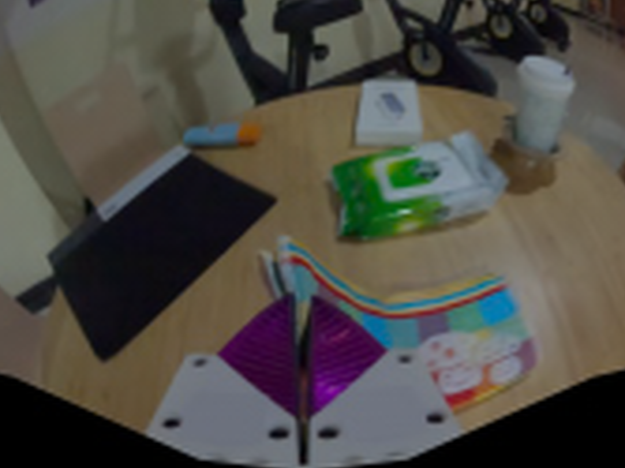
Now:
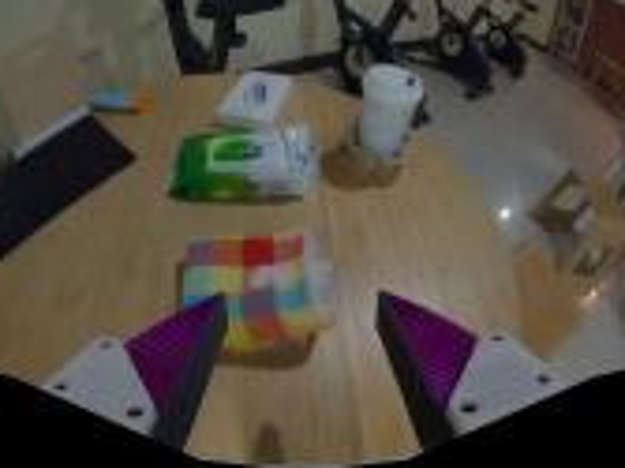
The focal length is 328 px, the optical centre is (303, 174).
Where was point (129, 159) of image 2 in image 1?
[267, 201]
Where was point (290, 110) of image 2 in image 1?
[428, 117]
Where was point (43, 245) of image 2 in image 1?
[179, 329]
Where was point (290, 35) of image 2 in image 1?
[347, 43]
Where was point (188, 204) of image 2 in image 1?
[371, 245]
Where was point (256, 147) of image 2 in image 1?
[430, 165]
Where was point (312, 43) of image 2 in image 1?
[369, 48]
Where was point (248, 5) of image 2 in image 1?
[329, 13]
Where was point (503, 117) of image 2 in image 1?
hidden
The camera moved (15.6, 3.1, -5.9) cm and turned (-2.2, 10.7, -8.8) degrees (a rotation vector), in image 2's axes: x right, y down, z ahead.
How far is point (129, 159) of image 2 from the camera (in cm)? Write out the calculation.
Match in image 1: (267, 201)
Lens distortion: too large to triangulate
Estimated depth ≈ 49.2 cm
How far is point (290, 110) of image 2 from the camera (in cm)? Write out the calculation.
Match in image 1: (428, 117)
Lens distortion: too large to triangulate
Estimated depth ≈ 64.1 cm
